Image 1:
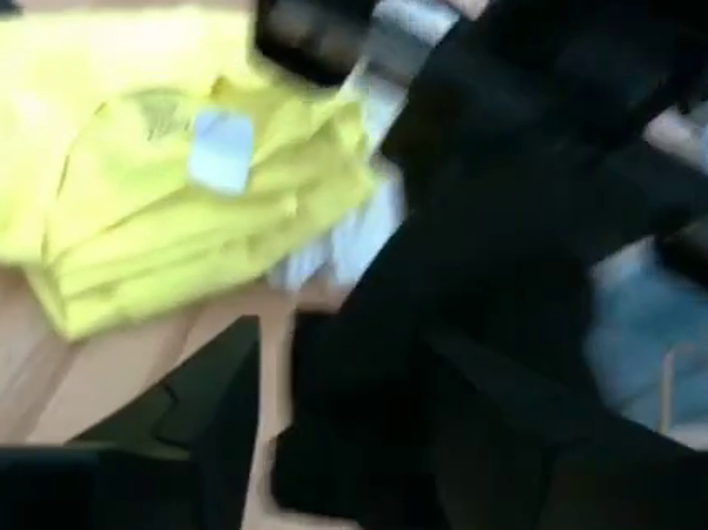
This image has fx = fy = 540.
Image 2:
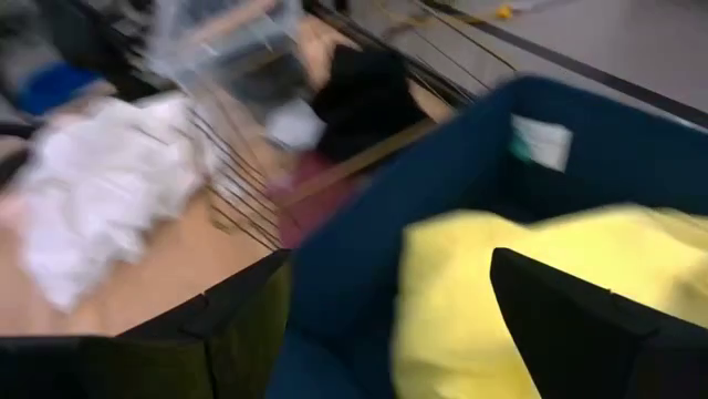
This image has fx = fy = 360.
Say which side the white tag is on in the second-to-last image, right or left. Left.
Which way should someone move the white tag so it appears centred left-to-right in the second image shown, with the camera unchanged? Left.
